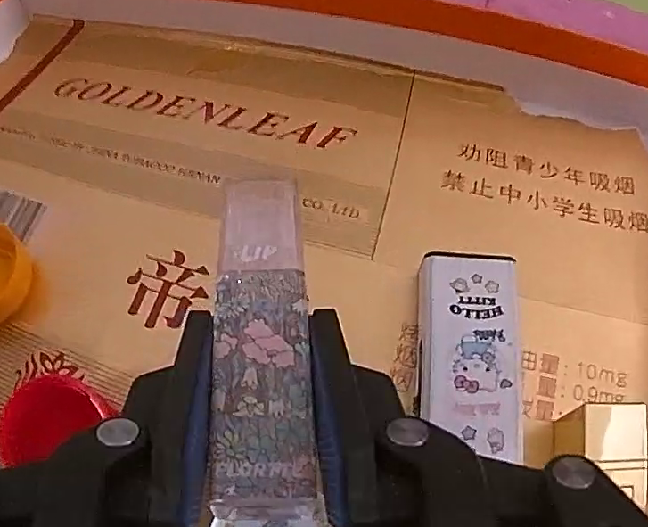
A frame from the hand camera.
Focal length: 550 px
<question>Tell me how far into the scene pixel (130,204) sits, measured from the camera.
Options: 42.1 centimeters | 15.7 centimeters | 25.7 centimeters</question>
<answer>15.7 centimeters</answer>
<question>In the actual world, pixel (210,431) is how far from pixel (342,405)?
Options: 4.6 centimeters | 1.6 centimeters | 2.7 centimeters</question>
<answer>2.7 centimeters</answer>
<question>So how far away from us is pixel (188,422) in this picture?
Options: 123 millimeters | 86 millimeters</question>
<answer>86 millimeters</answer>
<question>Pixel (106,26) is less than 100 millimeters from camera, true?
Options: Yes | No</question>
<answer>No</answer>
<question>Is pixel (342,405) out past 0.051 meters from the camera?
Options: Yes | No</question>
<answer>Yes</answer>
